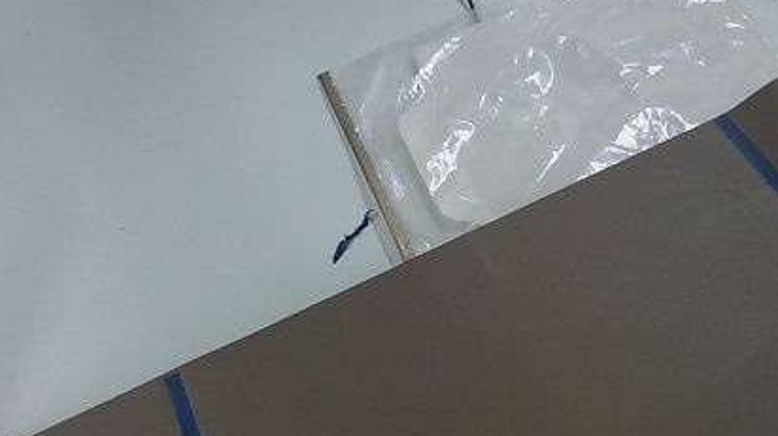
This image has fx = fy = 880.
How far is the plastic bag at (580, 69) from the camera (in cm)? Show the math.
Actual size ≈ 37.1 cm
Opposite edges: (361, 167), (732, 2)
Size in the image = sqrt((732 - 361)^2 + (167 - 2)^2) = 406 px
Depth = focal length * actual size / size in the image = 880 * 37.1 / 406 = 80.4 cm
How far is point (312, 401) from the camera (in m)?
0.54
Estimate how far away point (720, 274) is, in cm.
54.3
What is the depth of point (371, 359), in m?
0.55
